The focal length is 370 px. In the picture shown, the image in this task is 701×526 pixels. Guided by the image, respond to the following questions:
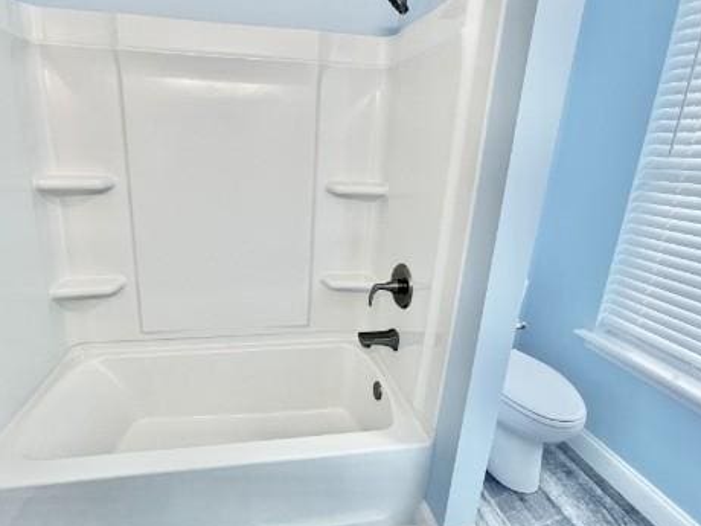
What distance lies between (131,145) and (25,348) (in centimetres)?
81

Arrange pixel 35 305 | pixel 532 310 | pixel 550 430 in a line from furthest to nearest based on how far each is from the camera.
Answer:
pixel 532 310, pixel 550 430, pixel 35 305

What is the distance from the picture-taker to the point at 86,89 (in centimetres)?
123

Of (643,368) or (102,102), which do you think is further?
(643,368)

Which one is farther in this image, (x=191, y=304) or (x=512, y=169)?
(x=191, y=304)

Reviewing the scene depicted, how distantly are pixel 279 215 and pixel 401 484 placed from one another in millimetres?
1088

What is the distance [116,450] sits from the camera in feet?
4.64

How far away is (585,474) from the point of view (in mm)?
1752

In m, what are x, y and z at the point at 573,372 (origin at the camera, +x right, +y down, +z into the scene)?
(1.03, 0.51, 1.90)

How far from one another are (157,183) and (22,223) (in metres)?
0.47

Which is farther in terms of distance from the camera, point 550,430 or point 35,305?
point 550,430

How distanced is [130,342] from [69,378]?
269mm

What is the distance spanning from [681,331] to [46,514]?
214 centimetres

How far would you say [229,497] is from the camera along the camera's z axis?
108 centimetres

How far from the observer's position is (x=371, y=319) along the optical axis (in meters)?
1.71

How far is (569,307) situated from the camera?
1.92m

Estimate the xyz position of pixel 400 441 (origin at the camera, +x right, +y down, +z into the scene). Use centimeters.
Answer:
(14, 55, 121)

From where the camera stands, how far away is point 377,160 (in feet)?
5.37

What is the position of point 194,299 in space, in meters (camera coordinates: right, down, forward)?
(-0.71, 0.16, 1.58)

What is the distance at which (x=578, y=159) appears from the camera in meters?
1.84

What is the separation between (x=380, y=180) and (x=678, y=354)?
49.9 inches

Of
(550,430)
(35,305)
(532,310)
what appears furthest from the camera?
(532,310)

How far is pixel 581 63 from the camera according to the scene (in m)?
1.79
